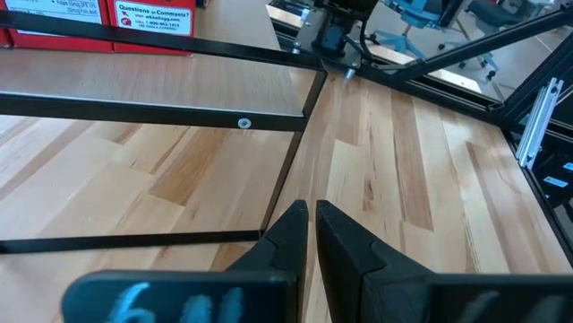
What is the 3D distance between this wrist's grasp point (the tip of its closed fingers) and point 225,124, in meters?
0.077

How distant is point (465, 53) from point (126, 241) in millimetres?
553

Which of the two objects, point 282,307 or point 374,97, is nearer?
point 282,307

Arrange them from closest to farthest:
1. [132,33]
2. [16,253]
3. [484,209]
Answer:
[132,33] → [16,253] → [484,209]

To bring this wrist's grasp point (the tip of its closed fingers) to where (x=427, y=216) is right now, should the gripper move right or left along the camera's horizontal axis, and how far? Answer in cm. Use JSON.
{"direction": "right", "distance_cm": 15.6}

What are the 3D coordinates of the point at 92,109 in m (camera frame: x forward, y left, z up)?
(0.137, 0.093, 0.026)

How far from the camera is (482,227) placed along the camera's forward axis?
1.172 ft

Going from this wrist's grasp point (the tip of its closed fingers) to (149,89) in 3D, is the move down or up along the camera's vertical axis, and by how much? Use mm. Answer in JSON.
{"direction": "up", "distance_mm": 58}

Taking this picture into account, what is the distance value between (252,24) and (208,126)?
12.0cm

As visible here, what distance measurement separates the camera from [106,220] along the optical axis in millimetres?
247

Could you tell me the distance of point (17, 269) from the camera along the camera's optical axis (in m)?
0.207

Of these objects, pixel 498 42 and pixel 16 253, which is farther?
pixel 498 42

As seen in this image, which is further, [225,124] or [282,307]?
[225,124]

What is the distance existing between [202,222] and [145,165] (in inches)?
3.45

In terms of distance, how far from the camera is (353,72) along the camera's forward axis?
0.527 metres

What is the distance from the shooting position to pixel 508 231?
36.5cm

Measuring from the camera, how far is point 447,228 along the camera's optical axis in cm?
34.1

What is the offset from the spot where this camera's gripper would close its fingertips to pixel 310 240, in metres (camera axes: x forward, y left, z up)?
(0.176, -0.011, -0.055)

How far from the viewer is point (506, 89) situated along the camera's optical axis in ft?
9.774

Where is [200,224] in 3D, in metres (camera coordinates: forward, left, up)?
(0.266, 0.081, -0.056)

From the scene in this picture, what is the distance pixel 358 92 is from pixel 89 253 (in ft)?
1.440

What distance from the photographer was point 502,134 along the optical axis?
1.760 ft

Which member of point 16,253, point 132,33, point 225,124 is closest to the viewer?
point 132,33

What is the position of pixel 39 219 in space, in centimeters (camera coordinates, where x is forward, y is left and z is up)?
(23.3, 20.3, -4.5)

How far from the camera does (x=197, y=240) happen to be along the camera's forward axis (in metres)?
0.256

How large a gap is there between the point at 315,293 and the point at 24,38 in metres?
0.257

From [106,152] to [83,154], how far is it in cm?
2.0
